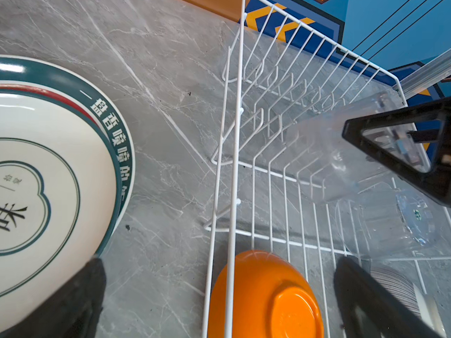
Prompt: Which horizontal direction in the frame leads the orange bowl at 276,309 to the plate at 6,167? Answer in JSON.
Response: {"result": "left"}

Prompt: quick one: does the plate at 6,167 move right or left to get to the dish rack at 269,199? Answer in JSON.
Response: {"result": "right"}

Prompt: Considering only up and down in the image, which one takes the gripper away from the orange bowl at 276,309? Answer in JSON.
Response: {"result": "up"}

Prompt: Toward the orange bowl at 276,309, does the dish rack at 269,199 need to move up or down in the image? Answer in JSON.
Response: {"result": "down"}

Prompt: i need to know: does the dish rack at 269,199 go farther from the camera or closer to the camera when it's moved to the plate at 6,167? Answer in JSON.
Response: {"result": "closer"}

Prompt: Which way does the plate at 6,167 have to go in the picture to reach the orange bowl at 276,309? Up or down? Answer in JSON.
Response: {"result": "down"}

